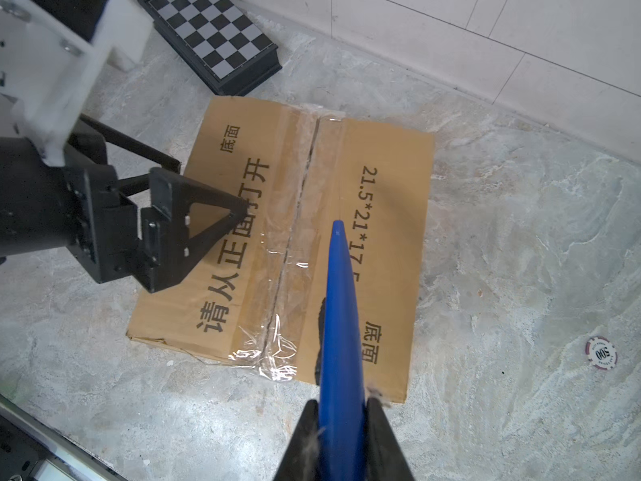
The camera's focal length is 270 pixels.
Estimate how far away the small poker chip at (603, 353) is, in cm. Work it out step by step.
Physical size ≈ 4.3 cm
Edge pixels: (585, 353), (617, 353)
Apparent size = 617 - 585 = 32 px
Depth = focal length * physical size / apparent size = 270 * 4.3 / 32 = 36.3 cm
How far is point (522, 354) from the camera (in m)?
0.372
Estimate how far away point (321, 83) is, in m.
0.488
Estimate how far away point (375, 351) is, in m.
0.195
